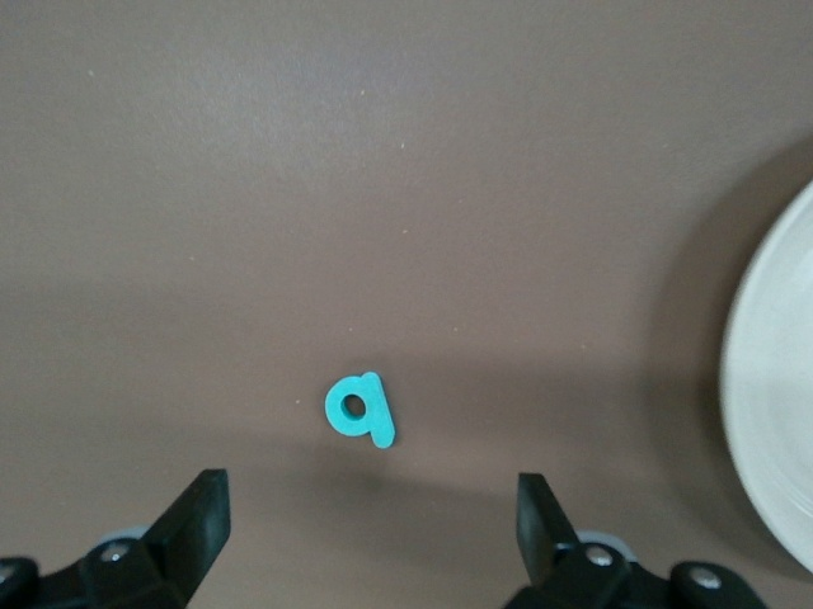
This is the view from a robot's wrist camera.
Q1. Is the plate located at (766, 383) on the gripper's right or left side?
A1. right

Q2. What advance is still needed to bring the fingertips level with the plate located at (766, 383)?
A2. 0.03 m

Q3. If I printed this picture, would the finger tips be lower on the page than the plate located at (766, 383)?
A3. yes

